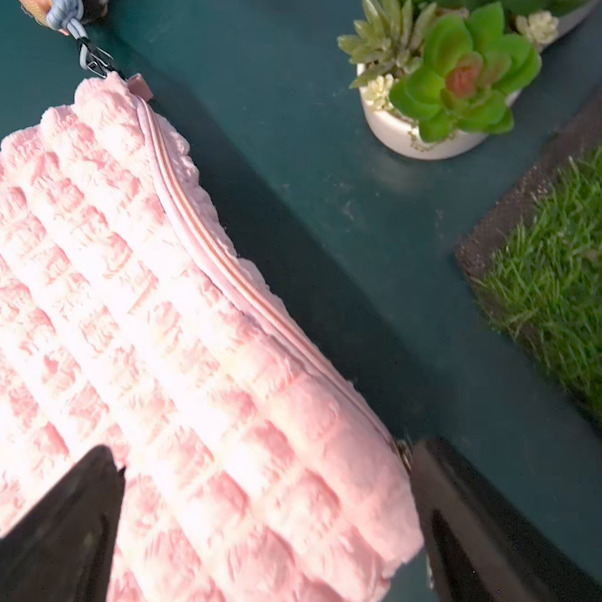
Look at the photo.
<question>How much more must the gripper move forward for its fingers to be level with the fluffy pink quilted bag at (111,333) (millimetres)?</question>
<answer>84</answer>
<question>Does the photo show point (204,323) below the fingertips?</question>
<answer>no</answer>
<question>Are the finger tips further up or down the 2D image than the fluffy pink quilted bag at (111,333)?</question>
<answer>down</answer>
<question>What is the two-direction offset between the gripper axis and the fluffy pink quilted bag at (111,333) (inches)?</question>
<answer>left 2.8 / down 0.9</answer>
